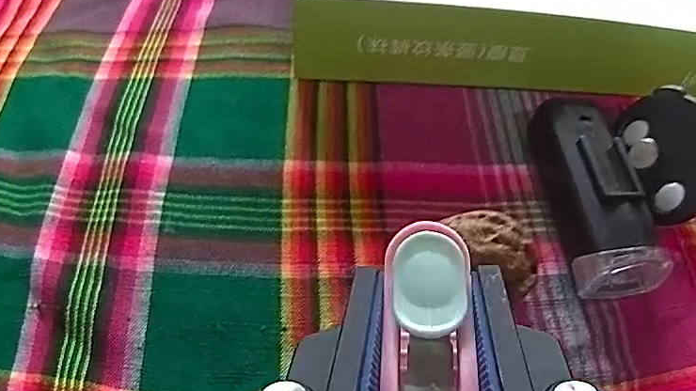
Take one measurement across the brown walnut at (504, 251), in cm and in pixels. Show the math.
Real size ≈ 2.5 cm
Endpoints: (472, 210), (531, 287)
Size in pixels = √((531 - 472)² + (287 - 210)²) = 97 px
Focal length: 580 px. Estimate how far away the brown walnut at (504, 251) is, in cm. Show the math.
Distance = focal length · real size / size in pixels = 580 · 2.5 / 97 = 14.9 cm
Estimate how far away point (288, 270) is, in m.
0.155
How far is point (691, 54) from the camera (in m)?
0.208
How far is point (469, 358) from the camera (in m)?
0.101
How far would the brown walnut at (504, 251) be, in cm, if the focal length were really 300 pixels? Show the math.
Distance = focal length · real size / size in pixels = 300 · 2.5 / 97 = 7.7 cm
